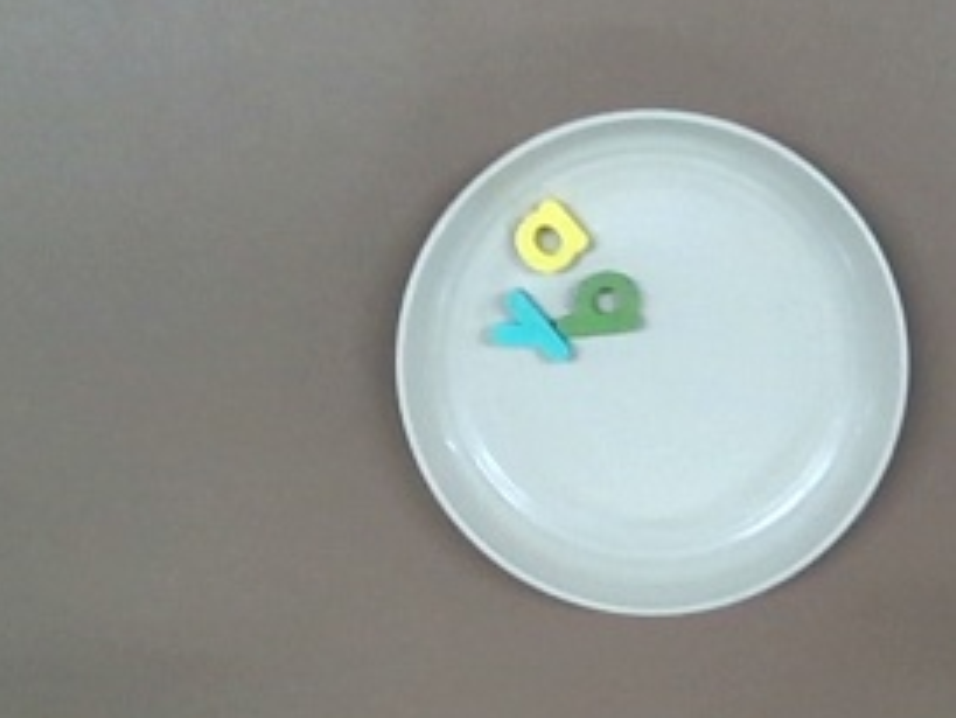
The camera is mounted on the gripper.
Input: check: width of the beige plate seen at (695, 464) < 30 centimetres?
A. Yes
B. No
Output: A
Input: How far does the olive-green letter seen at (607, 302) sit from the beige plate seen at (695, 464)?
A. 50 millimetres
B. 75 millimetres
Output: B
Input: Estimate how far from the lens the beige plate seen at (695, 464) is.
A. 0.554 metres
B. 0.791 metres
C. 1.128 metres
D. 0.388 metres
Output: A
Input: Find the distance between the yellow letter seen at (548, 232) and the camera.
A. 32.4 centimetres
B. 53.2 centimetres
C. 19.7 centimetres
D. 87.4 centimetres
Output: B
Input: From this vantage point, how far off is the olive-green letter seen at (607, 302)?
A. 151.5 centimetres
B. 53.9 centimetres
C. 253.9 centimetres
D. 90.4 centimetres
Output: B
